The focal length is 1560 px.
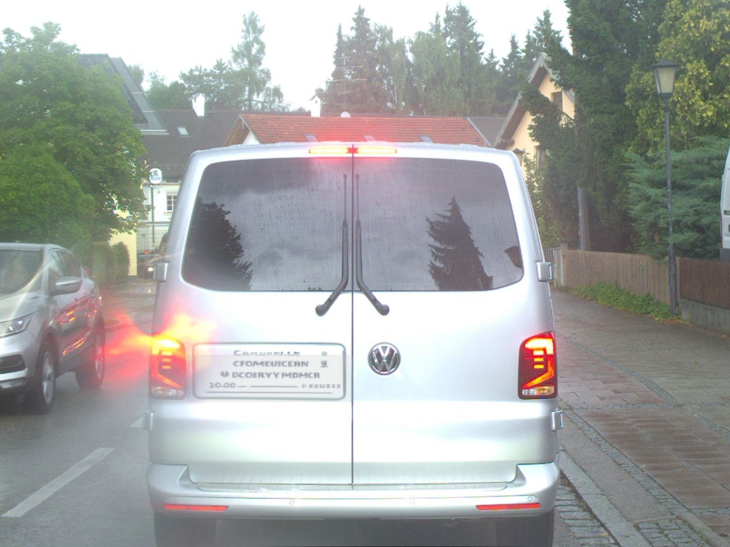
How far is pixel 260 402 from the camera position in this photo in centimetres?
664

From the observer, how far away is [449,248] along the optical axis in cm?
655

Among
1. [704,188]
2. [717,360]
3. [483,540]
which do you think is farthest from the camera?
[704,188]

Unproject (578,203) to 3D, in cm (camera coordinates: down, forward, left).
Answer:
(-180, 4046, -553)

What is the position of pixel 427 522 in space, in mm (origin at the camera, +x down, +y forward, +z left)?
(1030, 6504, -259)

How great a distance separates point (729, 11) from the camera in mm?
28318

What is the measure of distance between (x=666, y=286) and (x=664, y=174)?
2100 mm

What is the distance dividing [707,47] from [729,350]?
10021 millimetres

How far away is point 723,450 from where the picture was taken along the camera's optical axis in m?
11.3

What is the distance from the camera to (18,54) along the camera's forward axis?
52.7 metres

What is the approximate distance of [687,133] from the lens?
27.4m

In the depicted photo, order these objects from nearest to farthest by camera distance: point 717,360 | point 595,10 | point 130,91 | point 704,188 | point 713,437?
point 713,437 < point 717,360 < point 704,188 < point 595,10 < point 130,91

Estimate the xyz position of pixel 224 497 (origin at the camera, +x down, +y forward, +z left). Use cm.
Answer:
(93, 652, 58)

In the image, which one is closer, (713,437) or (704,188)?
(713,437)

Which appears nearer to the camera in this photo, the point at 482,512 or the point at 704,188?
the point at 482,512

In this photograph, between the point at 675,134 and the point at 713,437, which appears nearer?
the point at 713,437

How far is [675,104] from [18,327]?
1804 centimetres

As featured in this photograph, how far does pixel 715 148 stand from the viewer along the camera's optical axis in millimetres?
27126

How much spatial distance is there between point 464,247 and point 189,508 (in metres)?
1.58

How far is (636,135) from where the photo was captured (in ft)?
103

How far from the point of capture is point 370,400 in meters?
6.58

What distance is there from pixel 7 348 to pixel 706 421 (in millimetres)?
6134

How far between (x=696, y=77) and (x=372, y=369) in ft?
73.3
